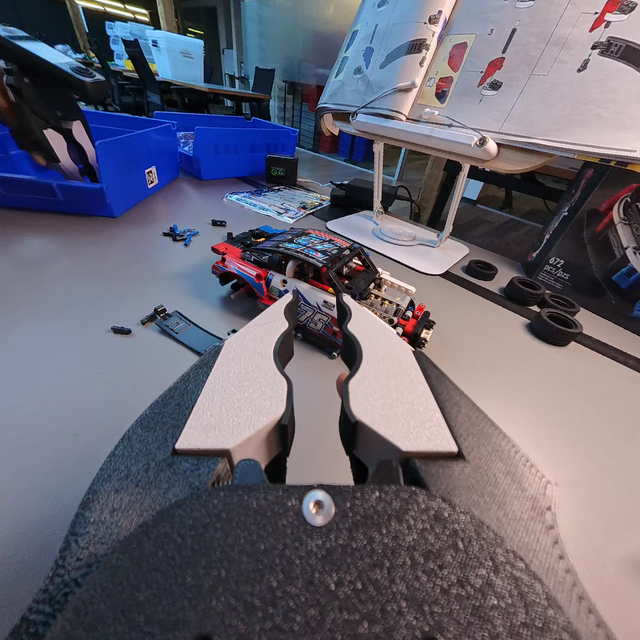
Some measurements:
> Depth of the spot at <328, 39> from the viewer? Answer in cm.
390.2 cm
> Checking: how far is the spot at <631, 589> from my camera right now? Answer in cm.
14.7 cm
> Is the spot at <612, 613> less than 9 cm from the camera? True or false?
false
